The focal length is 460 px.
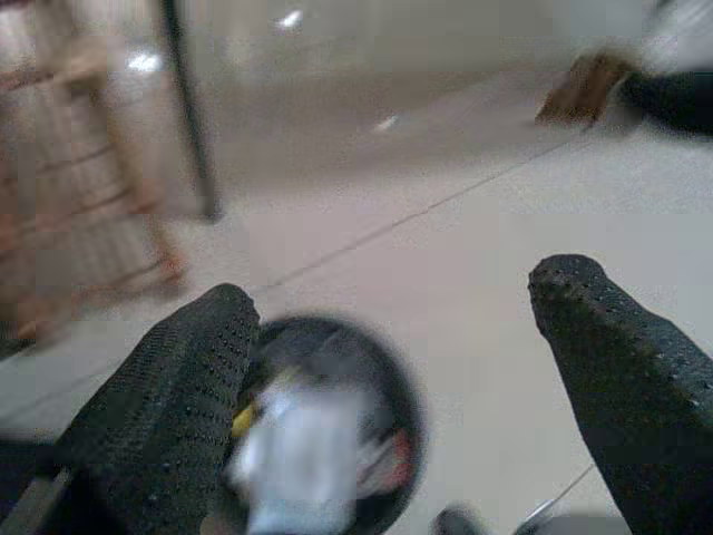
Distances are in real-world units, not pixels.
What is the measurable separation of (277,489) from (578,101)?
3.704 ft

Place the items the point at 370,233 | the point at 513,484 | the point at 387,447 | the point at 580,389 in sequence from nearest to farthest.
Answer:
1. the point at 580,389
2. the point at 387,447
3. the point at 513,484
4. the point at 370,233

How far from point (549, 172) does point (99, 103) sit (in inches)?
35.39

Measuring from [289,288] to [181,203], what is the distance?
0.860ft

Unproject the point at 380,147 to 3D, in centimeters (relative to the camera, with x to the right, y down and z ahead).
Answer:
(4.2, -25.9, 97.0)

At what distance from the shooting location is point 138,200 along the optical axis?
1.735 feet

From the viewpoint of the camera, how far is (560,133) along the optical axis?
1075mm

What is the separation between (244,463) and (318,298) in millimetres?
317

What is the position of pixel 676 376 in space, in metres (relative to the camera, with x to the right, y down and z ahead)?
(0.044, 0.015, 0.063)

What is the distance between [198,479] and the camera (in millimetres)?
70

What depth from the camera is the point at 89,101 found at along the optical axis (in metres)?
0.395

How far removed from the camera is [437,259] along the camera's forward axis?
86.7 cm

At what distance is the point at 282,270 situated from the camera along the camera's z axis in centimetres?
80.9

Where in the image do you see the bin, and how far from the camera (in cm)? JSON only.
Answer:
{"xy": [396, 385], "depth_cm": 53.3}

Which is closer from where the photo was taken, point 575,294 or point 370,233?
point 575,294

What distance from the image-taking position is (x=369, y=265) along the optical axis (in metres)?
0.838

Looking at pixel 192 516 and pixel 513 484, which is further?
pixel 513 484

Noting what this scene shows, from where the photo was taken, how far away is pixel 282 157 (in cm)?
92.0
